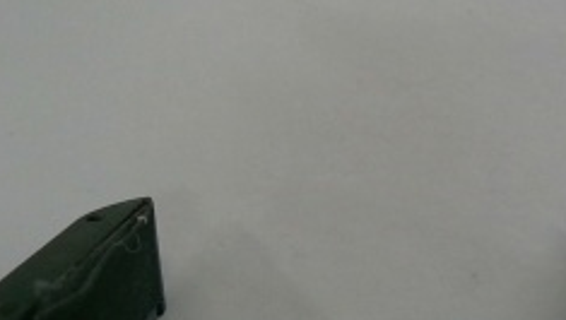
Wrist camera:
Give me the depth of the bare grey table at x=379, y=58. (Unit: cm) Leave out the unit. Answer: 13.1
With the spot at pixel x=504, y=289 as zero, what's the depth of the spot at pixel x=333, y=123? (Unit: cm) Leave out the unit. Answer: 2.5
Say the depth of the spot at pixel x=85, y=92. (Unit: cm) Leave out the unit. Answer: 13.5
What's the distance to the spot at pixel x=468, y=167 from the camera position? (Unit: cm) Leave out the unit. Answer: 11.3
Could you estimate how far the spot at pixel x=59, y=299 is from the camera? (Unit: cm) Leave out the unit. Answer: 6.4
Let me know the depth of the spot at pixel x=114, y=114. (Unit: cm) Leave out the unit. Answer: 13.1
